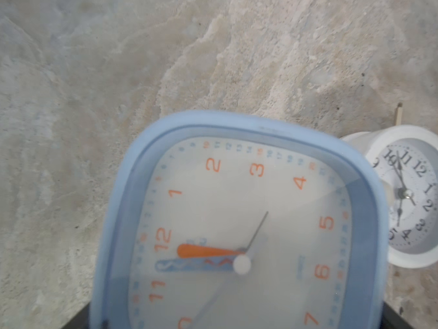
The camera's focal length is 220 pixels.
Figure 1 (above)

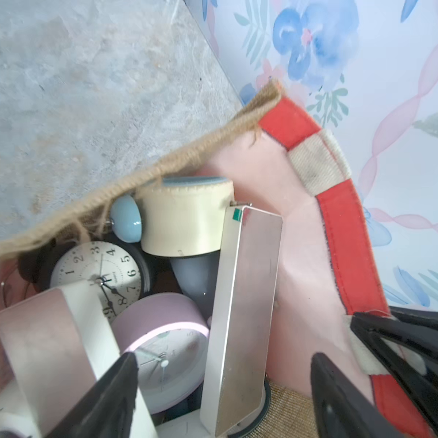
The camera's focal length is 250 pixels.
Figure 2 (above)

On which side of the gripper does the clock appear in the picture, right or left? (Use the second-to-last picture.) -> Right.
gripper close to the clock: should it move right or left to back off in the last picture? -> Right.
